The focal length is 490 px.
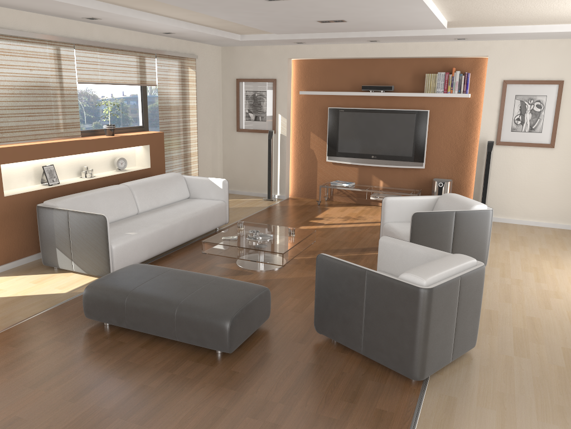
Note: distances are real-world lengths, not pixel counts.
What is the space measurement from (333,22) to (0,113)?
3.48m

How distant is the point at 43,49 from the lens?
5.16 m

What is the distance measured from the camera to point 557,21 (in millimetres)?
5521

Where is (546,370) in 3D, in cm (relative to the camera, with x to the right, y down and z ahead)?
(173, 104, 329)

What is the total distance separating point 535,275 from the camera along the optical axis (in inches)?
199

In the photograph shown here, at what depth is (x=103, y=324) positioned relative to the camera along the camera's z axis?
3821 millimetres

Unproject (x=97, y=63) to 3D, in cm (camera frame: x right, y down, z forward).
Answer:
(-223, -179, 586)

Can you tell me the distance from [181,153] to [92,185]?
1.95 meters

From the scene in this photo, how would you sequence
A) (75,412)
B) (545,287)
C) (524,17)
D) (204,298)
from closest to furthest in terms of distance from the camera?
(75,412) < (204,298) < (545,287) < (524,17)

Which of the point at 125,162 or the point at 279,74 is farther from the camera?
the point at 279,74

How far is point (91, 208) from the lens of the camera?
5.12 metres

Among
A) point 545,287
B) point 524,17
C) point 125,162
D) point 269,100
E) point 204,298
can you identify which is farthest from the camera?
point 269,100

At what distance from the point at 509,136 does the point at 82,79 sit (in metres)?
5.62

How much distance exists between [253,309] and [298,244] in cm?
153

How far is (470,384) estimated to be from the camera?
10.2 ft

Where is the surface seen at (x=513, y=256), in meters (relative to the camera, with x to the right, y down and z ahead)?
(2.61, 0.48, 5.66)

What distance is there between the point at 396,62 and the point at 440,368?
217 inches

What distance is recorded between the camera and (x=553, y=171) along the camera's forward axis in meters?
6.79

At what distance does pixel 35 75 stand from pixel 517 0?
4719 millimetres

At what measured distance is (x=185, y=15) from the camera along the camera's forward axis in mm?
5598

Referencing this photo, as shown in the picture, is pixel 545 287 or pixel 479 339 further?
pixel 545 287

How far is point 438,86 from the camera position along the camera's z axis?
7.23 m

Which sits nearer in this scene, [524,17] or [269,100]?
[524,17]
